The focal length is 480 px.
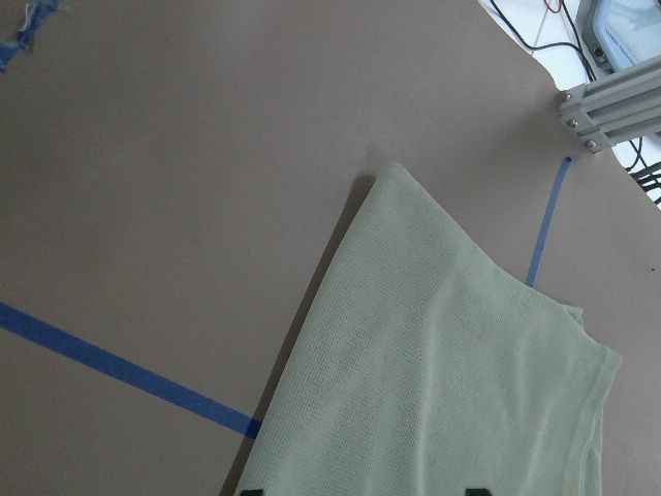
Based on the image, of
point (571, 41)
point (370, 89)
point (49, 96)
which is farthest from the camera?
point (571, 41)

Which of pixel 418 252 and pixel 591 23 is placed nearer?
pixel 418 252

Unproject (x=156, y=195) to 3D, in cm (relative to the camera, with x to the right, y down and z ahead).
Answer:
(-9.7, -3.1, 26.7)

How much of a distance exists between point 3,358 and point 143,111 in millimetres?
144

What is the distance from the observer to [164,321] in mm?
261

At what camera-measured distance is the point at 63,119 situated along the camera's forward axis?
0.810ft

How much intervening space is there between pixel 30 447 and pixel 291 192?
0.195m

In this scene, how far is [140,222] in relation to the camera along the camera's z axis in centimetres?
26.1

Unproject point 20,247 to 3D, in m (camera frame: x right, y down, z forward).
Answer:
(-0.149, -0.002, 0.230)

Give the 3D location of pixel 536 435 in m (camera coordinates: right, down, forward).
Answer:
(0.173, 0.156, 0.404)

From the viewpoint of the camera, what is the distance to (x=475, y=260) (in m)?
0.393

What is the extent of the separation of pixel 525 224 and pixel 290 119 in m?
0.240

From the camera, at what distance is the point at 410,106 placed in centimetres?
37.6

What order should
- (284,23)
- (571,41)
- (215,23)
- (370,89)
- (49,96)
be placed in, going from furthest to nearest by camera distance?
(571,41), (370,89), (284,23), (215,23), (49,96)

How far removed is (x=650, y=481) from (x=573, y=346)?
181 mm

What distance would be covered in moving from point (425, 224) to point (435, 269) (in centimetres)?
3.5

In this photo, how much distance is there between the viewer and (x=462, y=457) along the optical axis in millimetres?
357

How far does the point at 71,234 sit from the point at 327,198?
0.156 metres

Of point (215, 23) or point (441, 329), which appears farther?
point (441, 329)

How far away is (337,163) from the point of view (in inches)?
13.12

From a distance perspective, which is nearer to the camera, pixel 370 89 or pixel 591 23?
pixel 370 89

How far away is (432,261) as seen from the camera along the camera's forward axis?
0.369 metres

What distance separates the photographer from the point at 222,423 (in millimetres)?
271
